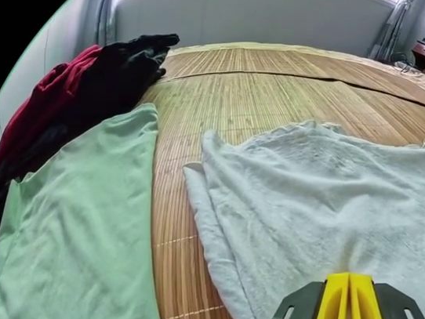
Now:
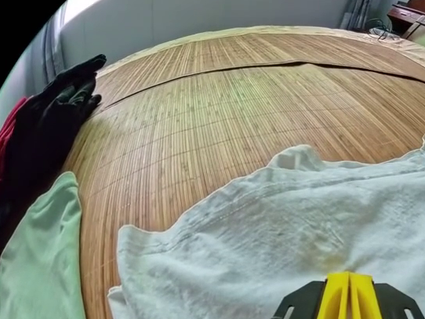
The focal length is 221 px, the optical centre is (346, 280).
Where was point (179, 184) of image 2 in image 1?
[245, 132]
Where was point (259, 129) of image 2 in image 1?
[303, 115]
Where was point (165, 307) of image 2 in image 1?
[235, 174]
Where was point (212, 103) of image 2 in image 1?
[266, 93]
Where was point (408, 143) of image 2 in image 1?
[411, 143]
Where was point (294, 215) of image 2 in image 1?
[328, 152]
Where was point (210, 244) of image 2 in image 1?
[272, 155]
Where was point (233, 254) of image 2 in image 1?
[286, 162]
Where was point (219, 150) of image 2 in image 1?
[275, 121]
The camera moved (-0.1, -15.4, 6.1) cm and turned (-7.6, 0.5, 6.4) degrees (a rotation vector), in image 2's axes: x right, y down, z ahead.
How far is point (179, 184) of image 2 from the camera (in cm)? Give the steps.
In image 1: (245, 132)
Lens distortion: too large to triangulate
Estimated depth ≈ 20.7 cm
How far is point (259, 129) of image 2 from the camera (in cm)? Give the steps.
In image 1: (303, 115)
Lens distortion: too large to triangulate
Estimated depth ≈ 27.8 cm
